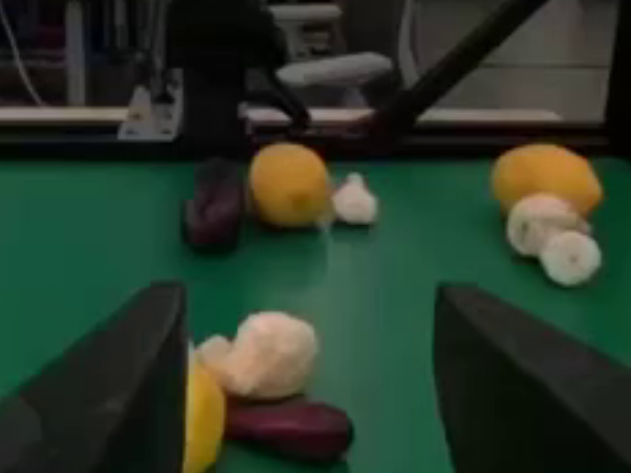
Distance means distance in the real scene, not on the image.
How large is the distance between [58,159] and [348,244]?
288mm

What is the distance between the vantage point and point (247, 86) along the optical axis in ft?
2.520

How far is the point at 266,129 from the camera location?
80.4 cm

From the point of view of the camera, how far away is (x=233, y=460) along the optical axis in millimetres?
389

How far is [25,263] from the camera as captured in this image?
558 mm

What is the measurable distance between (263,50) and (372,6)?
1431mm

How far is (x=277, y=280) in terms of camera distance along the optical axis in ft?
1.808

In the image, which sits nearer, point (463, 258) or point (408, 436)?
point (408, 436)

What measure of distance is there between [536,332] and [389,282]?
0.461 m

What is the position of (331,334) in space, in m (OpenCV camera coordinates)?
(0.008, 0.053, 0.489)

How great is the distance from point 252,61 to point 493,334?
679 mm

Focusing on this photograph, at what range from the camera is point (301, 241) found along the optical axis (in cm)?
60.6

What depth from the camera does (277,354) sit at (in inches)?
16.53

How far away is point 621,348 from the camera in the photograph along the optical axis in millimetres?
489

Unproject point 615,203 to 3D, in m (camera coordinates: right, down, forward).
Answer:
(0.226, -0.026, 0.691)

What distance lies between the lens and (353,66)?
6.265ft

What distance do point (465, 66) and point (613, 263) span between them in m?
0.242

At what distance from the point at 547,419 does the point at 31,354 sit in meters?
0.417

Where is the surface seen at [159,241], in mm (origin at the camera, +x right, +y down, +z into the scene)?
(-107, 3, 598)
